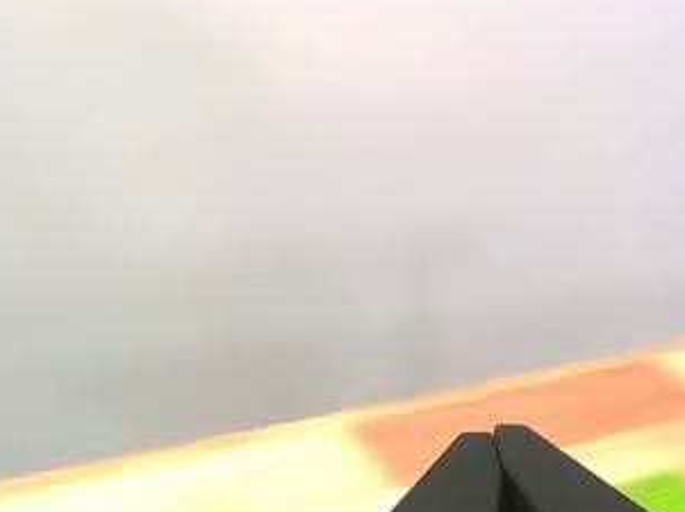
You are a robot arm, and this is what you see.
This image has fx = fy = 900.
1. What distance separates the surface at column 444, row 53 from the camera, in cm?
Roughly 110.8 cm
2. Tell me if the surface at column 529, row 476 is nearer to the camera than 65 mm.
Nope
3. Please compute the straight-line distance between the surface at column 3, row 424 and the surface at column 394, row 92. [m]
Roughly 0.605 m
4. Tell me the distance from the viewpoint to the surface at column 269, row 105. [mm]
Roughly 1046 mm
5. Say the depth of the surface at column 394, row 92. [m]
Roughly 1.102 m
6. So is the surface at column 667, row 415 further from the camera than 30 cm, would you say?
Yep
